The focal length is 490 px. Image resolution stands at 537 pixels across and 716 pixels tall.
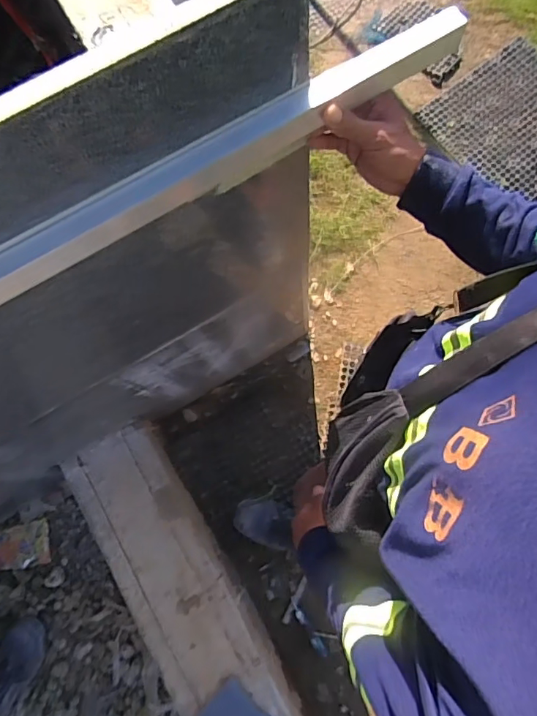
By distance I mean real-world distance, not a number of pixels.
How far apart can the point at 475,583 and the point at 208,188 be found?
1.362 ft

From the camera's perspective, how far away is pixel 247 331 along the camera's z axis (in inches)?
45.15

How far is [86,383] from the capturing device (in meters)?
0.896

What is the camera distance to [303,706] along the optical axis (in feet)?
4.222

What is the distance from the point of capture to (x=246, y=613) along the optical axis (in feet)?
4.017

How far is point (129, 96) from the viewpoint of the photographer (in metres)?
0.369

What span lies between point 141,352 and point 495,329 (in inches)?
26.30

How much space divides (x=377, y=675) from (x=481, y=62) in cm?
192.1

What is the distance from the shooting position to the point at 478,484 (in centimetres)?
26.4

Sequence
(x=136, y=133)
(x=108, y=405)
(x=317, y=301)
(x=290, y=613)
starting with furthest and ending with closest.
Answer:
(x=317, y=301)
(x=290, y=613)
(x=108, y=405)
(x=136, y=133)

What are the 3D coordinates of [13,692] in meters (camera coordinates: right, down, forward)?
(-0.647, 0.846, 1.347)

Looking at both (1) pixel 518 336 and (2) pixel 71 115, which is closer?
(1) pixel 518 336

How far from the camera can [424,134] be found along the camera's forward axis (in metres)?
1.589

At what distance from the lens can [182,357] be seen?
3.395 feet

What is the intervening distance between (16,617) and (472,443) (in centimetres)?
154.9

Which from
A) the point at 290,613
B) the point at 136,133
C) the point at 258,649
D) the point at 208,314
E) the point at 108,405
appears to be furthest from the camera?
the point at 290,613

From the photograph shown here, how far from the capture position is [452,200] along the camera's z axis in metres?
0.503

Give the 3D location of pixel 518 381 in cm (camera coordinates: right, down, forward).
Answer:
(15.5, 1.4, 29.6)

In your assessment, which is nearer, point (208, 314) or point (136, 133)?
point (136, 133)

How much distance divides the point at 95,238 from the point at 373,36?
1.703m

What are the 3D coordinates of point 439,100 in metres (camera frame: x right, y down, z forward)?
(0.596, -0.901, 1.604)

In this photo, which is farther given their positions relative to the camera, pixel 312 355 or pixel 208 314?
pixel 312 355

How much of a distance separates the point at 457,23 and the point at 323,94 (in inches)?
6.39
